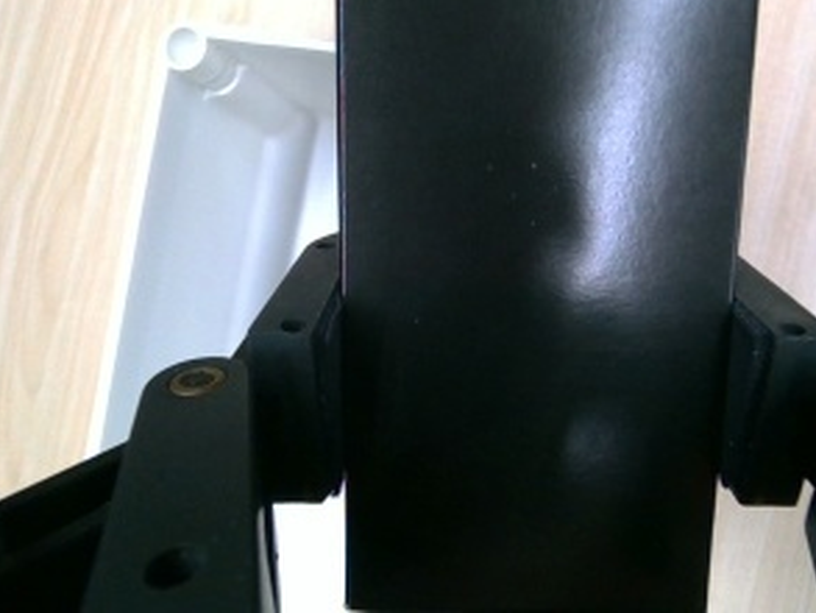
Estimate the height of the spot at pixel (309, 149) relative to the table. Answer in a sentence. Its height is 0.0 cm.
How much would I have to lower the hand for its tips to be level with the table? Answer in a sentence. I'd estimate 17.9 cm.
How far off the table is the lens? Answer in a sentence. It's 29.1 cm up.
